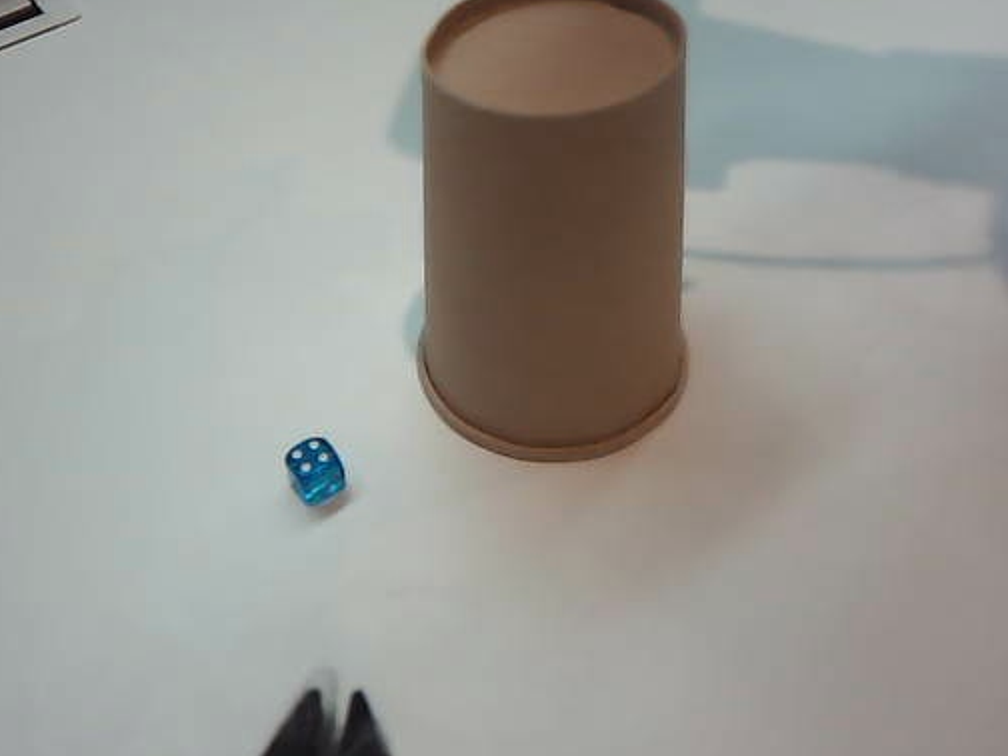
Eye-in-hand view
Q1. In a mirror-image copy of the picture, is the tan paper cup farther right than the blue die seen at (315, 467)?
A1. No.

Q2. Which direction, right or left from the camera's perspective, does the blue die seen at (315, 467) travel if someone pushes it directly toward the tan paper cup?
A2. Right.

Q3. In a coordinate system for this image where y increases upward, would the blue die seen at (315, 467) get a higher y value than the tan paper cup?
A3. No.

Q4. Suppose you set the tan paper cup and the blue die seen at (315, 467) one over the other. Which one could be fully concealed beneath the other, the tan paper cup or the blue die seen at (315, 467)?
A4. The blue die.

